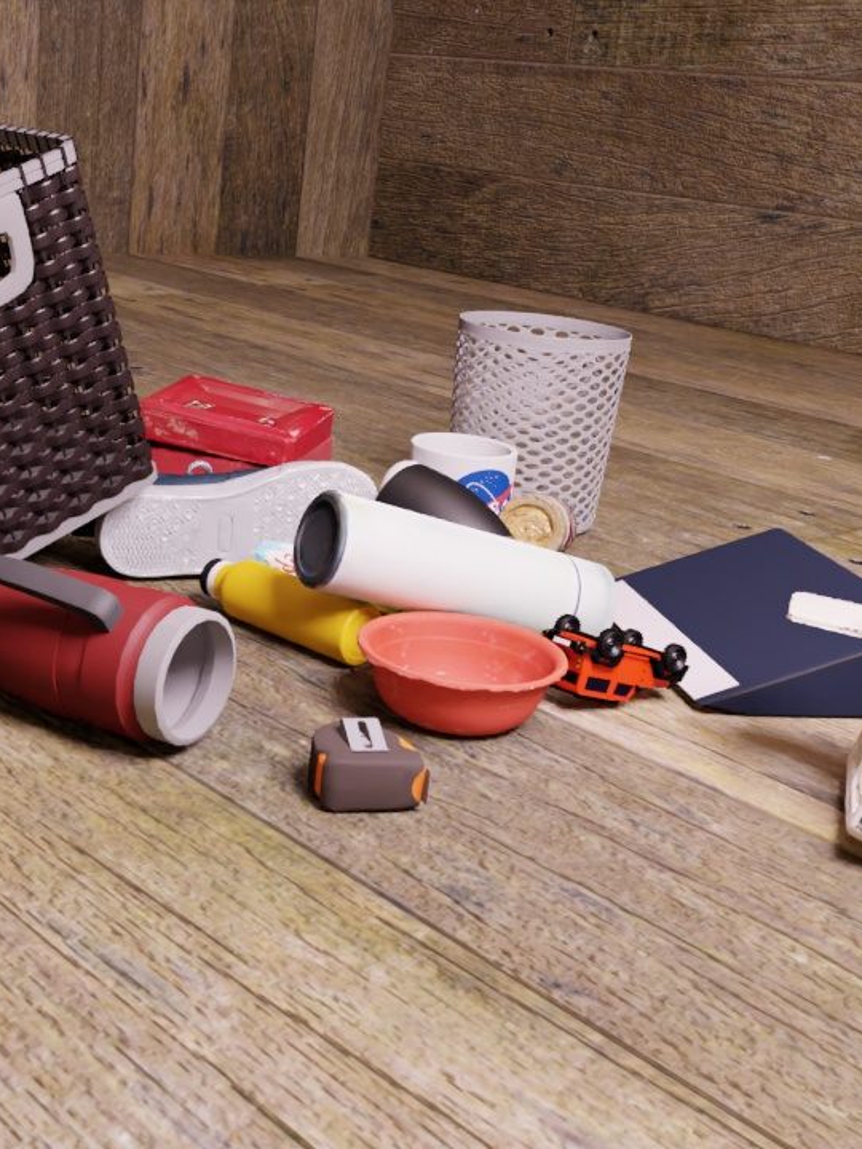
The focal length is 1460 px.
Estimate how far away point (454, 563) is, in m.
0.953
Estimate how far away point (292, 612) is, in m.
0.989
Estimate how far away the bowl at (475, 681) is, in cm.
90.4
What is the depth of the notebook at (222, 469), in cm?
144.3
